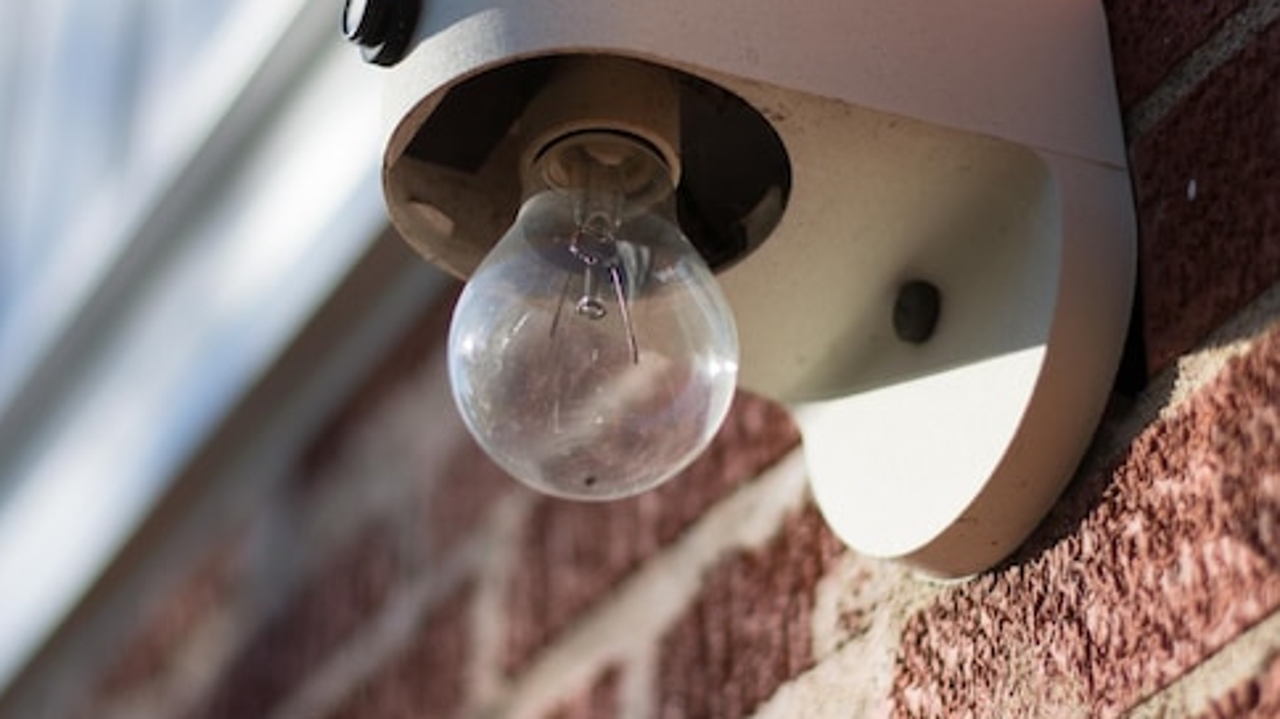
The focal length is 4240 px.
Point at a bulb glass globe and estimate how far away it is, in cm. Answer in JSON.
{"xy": [593, 331], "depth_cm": 91.5}
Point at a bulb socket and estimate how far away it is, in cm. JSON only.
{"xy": [601, 112], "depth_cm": 92.9}
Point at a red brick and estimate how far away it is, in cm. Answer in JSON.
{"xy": [628, 527], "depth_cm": 118.8}
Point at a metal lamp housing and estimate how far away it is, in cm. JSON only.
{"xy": [815, 178], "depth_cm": 95.4}
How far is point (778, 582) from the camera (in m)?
1.080
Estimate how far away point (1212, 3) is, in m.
0.935
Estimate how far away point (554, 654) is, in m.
1.209
